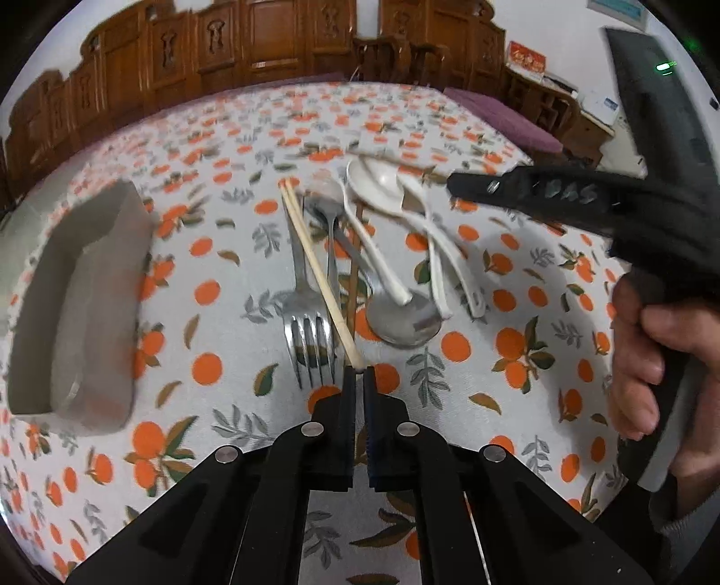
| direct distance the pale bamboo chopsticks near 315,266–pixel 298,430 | 0.13 metres |
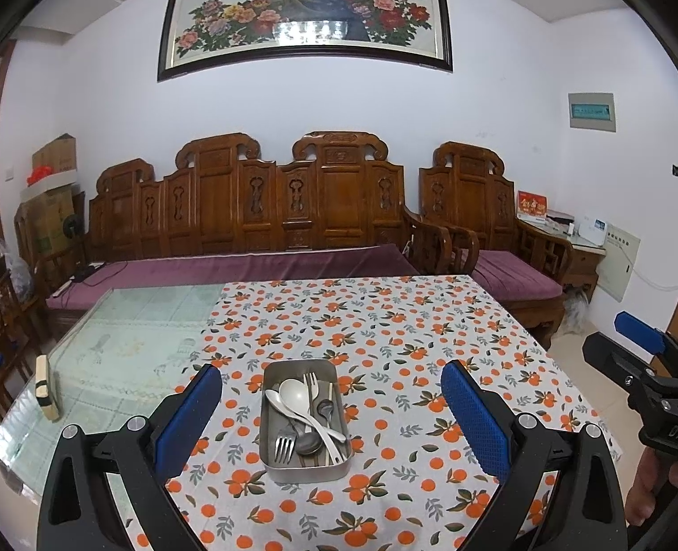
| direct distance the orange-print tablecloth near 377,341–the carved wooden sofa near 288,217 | 1.04 metres |
